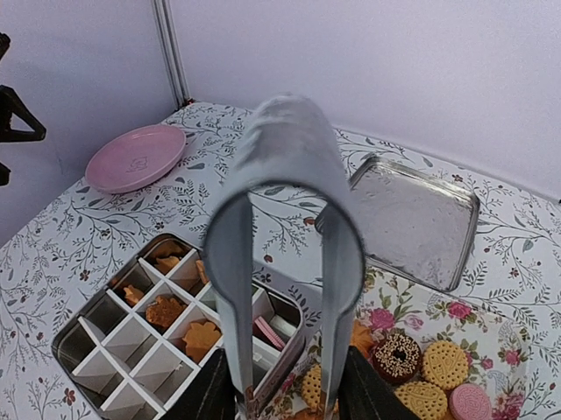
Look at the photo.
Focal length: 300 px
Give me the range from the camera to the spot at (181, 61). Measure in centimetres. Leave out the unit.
65.5
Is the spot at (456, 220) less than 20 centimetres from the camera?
No
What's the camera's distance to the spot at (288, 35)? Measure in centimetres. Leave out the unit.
48.1
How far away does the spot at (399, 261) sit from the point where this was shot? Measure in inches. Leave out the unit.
12.4
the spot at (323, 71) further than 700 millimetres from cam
No
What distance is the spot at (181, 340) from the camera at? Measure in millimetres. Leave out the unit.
230
